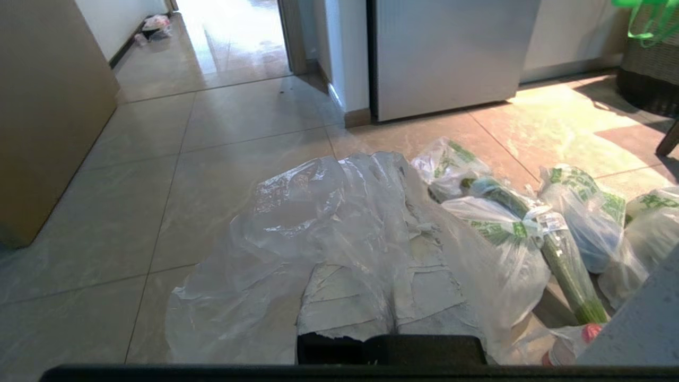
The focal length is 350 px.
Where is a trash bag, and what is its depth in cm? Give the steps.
Pixel: (590, 207)
Edges: (559, 165), (617, 251)
Apparent size = √((617 - 559)² + (251 - 165)²) = 104 px
Physical size ≈ 24.2 cm
Distance = focal length · physical size / apparent size = 350 · 24.2 / 104 = 81.4 cm
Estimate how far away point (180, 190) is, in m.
1.226
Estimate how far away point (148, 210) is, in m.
1.153
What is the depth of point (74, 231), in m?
1.104
